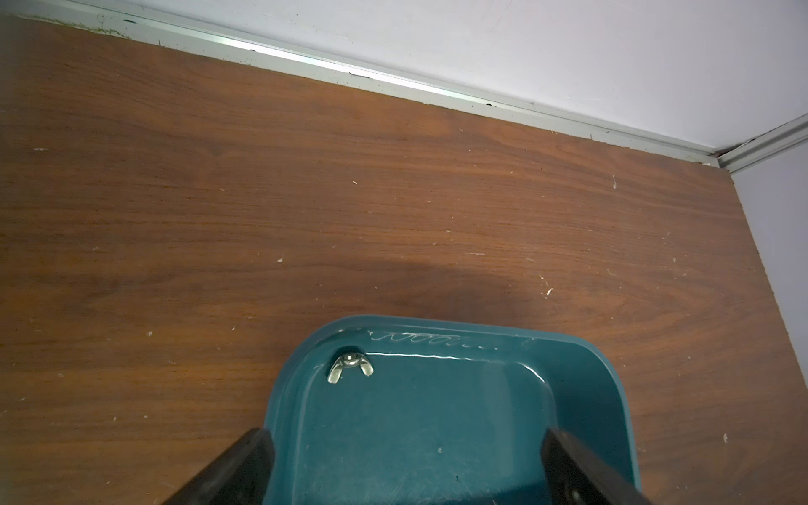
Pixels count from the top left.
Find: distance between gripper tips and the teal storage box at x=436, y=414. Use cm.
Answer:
14.5
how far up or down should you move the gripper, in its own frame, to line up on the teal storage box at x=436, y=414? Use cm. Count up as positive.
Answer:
-10.8
